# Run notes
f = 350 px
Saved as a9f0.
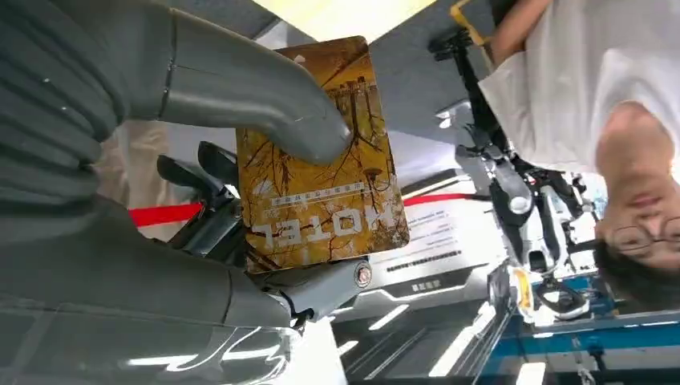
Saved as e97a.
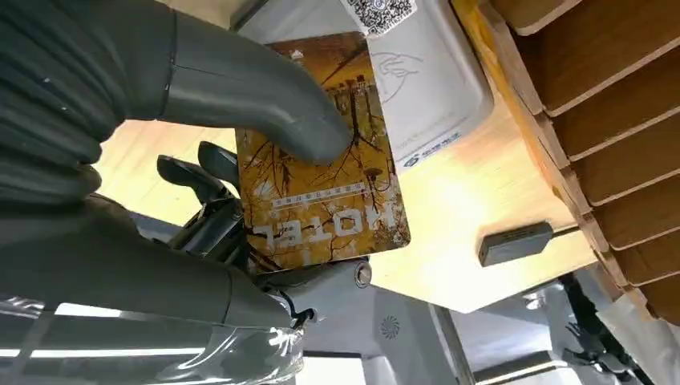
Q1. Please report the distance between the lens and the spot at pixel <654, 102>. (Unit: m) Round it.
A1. about 0.1 m

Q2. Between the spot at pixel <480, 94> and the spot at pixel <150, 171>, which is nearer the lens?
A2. the spot at pixel <480, 94>

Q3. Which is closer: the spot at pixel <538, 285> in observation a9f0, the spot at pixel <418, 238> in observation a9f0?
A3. the spot at pixel <538, 285> in observation a9f0

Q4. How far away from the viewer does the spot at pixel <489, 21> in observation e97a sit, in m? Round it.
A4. about 0.1 m

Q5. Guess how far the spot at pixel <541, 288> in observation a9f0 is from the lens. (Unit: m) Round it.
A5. about 1.9 m

